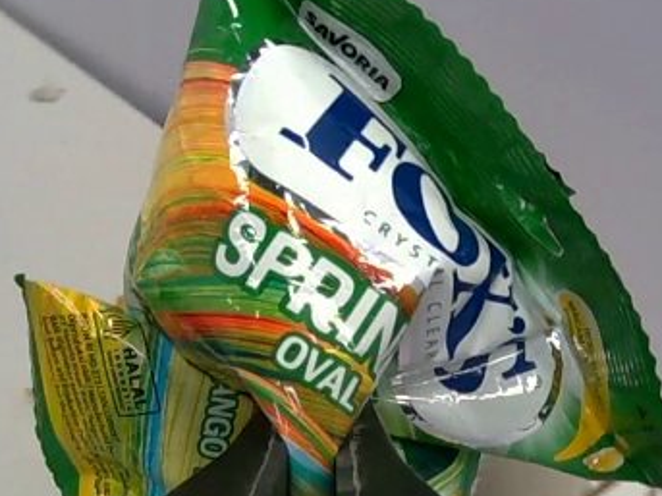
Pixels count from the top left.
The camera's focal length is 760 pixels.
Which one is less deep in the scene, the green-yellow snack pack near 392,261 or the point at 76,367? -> The green-yellow snack pack near 392,261.
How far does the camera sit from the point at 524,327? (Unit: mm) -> 135 mm.
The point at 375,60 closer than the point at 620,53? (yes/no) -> Yes.
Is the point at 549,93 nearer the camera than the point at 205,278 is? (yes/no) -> No.
